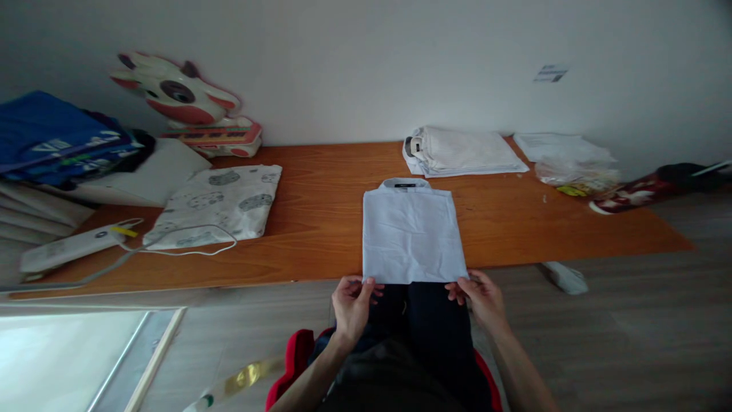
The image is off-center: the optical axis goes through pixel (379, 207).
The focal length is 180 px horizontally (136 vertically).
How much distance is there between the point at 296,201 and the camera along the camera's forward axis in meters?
0.50

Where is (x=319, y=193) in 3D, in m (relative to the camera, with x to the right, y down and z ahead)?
(-0.175, -0.053, 0.519)

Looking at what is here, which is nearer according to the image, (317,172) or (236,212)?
(236,212)

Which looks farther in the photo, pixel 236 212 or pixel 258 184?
pixel 258 184

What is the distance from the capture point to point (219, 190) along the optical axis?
0.51 m

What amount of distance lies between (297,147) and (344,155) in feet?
0.61

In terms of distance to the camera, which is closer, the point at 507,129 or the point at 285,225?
the point at 285,225

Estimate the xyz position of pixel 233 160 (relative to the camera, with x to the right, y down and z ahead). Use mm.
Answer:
(-513, -215, 620)

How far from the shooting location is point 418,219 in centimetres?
44.5

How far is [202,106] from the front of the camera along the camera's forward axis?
0.47 m

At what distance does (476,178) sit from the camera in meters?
0.56

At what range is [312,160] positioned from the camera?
60.6cm

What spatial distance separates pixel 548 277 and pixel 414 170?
98.6 cm

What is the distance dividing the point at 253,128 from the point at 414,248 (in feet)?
2.23

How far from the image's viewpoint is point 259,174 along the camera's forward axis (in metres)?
0.54

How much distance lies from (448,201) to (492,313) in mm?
320

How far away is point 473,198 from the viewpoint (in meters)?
0.51

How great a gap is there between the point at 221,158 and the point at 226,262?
1.612 ft

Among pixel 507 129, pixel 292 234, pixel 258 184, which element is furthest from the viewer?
pixel 507 129

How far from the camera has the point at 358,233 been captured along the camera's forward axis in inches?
17.50

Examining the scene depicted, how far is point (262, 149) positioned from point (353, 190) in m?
0.44

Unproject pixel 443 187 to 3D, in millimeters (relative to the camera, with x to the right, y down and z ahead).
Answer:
(189, -77, 528)

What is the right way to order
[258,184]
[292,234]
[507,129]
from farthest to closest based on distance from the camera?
1. [507,129]
2. [258,184]
3. [292,234]
